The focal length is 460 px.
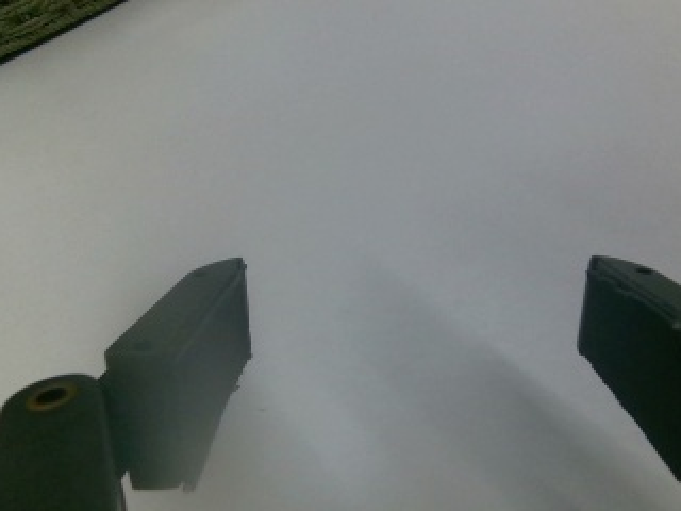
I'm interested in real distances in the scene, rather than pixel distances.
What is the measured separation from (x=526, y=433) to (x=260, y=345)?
3.52 inches

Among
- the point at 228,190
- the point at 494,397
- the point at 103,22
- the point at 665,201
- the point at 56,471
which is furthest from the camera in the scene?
the point at 103,22

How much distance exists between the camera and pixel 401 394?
142mm

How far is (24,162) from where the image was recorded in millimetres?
254

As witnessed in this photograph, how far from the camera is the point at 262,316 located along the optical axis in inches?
6.63

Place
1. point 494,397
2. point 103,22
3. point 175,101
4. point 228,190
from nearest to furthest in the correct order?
point 494,397 < point 228,190 < point 175,101 < point 103,22

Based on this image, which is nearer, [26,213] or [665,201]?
[665,201]

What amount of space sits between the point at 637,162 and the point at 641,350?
121 mm

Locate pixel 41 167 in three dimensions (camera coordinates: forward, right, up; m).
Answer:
(0.249, -0.153, 0.046)

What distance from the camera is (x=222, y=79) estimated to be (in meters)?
0.26

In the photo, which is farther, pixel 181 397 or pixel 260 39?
pixel 260 39

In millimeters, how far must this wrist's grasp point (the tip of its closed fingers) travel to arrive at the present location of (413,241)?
61

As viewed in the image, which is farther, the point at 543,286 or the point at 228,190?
the point at 228,190

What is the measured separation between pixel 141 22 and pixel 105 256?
19.7cm

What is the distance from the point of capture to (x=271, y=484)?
13.7cm

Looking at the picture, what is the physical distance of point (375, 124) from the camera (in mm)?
210

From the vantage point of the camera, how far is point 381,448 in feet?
0.44

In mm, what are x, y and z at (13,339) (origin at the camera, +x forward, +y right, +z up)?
(189, -127, -33)

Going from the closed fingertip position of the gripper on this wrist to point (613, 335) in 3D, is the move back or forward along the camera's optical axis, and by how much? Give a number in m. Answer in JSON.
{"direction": "back", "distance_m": 0.029}

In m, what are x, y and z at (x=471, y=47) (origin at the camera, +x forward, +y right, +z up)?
(0.226, 0.066, 0.104)

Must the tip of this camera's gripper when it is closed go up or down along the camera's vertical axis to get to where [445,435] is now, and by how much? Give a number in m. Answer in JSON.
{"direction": "down", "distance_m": 0.046}

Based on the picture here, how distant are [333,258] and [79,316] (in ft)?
0.34

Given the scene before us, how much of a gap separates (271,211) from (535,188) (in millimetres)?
106

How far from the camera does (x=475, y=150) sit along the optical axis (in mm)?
188

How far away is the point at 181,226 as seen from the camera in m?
0.20

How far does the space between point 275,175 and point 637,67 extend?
167 mm

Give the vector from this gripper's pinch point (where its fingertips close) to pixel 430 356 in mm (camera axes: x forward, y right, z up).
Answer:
(34, 12, -26)
